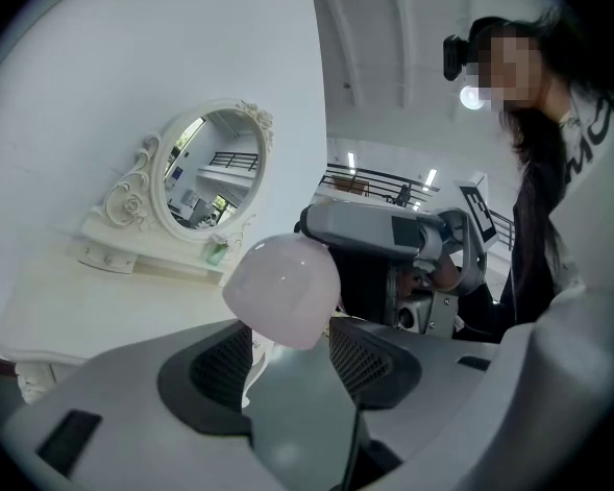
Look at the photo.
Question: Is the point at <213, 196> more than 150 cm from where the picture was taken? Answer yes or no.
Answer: no

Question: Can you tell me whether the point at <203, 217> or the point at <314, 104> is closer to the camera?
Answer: the point at <203, 217>

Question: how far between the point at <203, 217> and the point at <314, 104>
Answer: 109.4 cm

